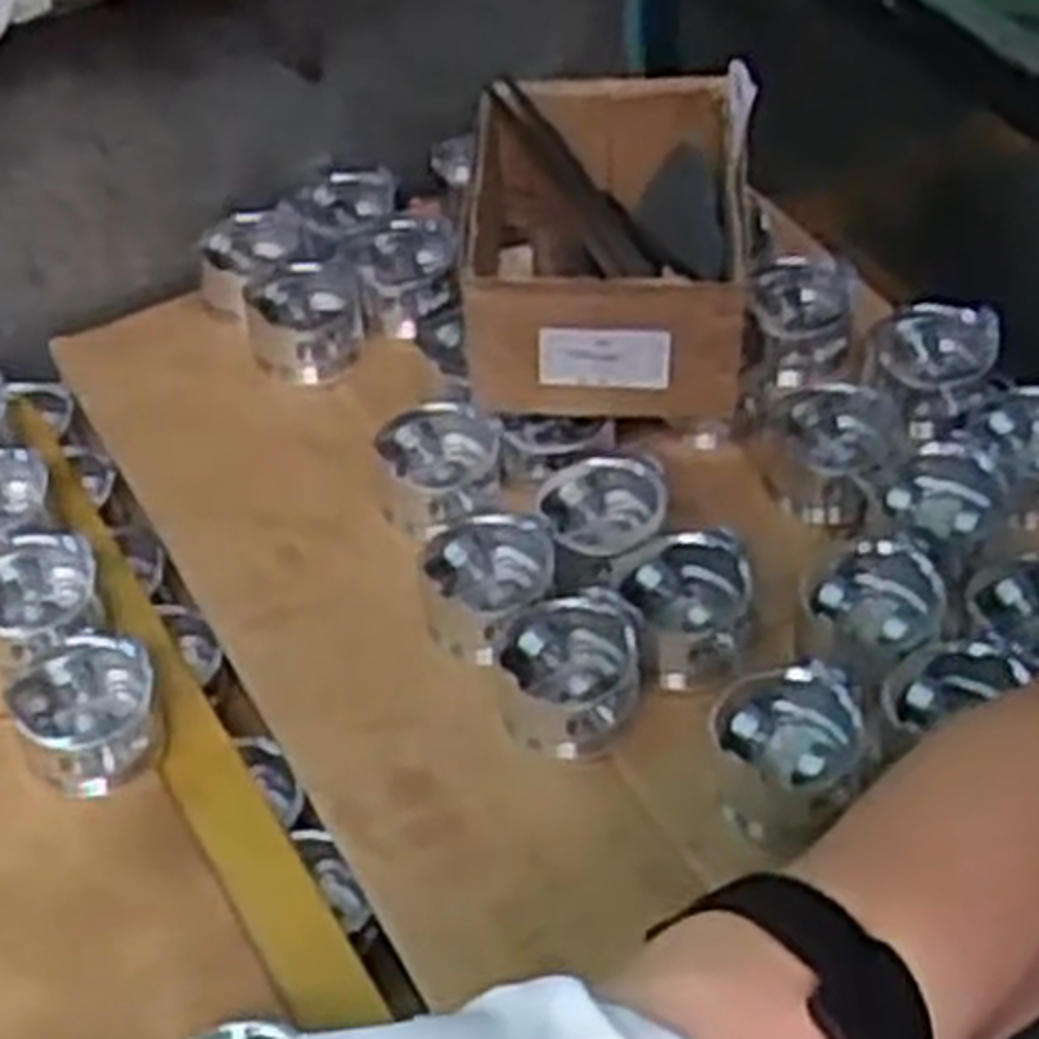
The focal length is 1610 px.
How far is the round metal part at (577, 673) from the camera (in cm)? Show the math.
Endpoints: (571, 593), (570, 759)
Real size ~ 8.6 cm
Size in the image = sqrt((571 - 570)**2 + (759 - 593)**2) = 166 px
Depth = focal length * real size / size in the image = 1610 * 8.6 / 166 = 83.4 cm
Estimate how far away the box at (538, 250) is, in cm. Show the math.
Endpoints: (612, 78), (614, 421)
Real size ~ 19.7 cm
Size in the image = sqrt((614 - 612)**2 + (421 - 78)**2) = 343 px
Depth = focal length * real size / size in the image = 1610 * 19.7 / 343 = 92.5 cm
